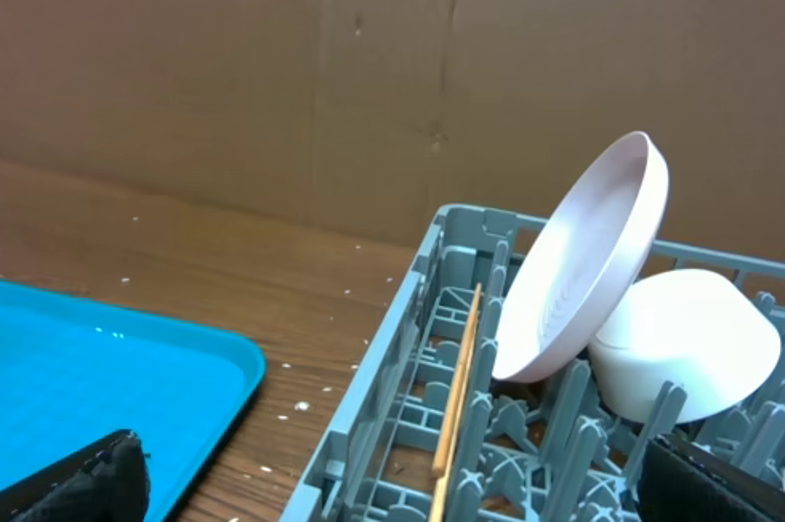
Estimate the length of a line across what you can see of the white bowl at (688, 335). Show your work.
Actual size ≈ 11.0 cm
Edge pixels: (618, 413), (740, 291)
Apparent size = √((740 - 618)² + (413 - 291)²) = 173 px
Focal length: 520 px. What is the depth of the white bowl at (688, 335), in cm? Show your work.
Depth = focal length × actual size / apparent size = 520 × 11.0 / 173 = 33.1 cm
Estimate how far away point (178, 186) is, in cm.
72.8
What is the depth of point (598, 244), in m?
0.365
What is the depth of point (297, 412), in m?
0.371
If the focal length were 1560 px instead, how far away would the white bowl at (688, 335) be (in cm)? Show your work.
Depth = focal length × actual size / apparent size = 1560 × 11.0 / 173 = 99.2 cm
